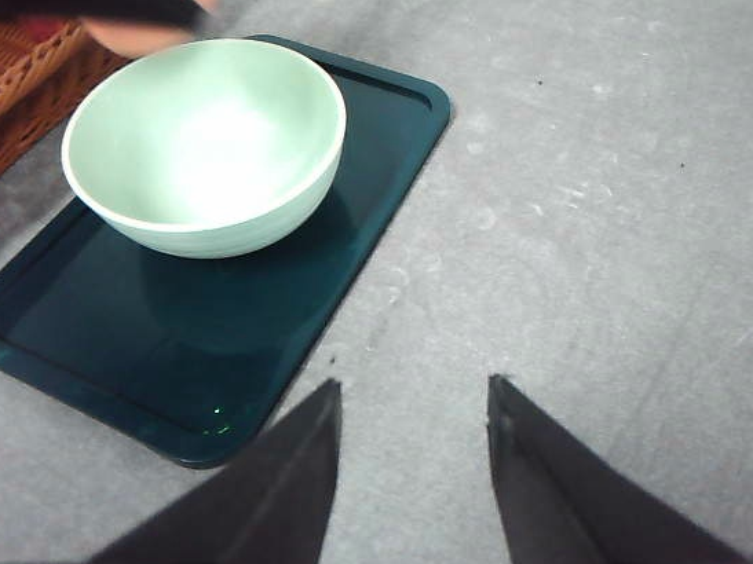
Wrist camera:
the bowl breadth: 12.6 centimeters
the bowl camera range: 35.1 centimeters
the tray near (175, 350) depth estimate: 29.7 centimeters
